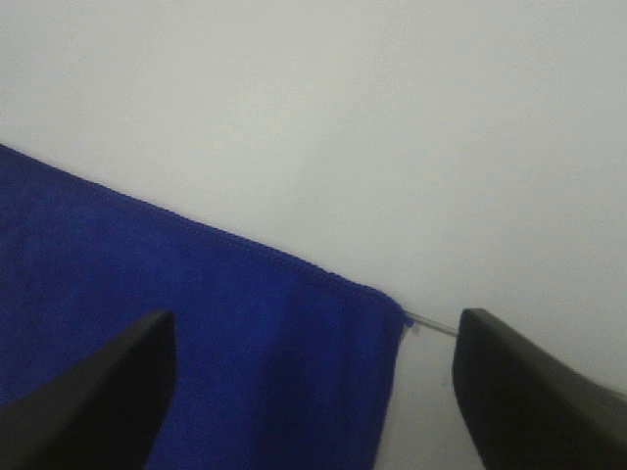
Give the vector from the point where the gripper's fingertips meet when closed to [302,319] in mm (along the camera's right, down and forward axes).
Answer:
(-4, 6, 61)

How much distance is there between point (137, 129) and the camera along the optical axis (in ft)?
0.751

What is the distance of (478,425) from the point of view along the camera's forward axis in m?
0.107

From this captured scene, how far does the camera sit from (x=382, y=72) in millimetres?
229

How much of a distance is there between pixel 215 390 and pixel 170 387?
59mm

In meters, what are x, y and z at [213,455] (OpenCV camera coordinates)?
(-0.033, 0.078, 0.162)

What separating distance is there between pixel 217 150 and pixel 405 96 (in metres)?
0.088

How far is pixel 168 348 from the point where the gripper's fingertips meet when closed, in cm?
3.5

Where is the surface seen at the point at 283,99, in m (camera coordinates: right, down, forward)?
(-0.014, -0.056, 0.229)

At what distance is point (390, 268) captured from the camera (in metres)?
0.187

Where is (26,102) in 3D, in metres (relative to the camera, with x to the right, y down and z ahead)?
(-0.143, -0.058, 0.246)

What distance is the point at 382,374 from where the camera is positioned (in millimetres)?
171

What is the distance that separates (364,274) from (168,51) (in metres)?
0.154

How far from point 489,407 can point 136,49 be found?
234mm

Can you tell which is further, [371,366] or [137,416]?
[371,366]

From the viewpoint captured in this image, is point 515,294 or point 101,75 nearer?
point 515,294

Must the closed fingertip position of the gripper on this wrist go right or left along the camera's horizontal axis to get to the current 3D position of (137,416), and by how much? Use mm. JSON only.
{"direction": "left", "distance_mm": 35}

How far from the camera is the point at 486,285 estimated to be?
0.586 ft

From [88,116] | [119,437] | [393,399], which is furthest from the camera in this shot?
[88,116]

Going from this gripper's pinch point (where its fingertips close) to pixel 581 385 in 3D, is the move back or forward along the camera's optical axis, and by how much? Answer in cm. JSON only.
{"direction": "back", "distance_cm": 3.5}

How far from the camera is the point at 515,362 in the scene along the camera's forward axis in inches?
3.61

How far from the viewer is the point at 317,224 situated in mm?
198

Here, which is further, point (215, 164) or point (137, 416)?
point (215, 164)

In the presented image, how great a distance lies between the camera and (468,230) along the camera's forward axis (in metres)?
0.187

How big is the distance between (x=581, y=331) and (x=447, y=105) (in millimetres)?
105

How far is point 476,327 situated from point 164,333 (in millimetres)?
69

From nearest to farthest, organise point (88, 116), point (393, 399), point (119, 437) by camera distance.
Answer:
point (119, 437), point (393, 399), point (88, 116)
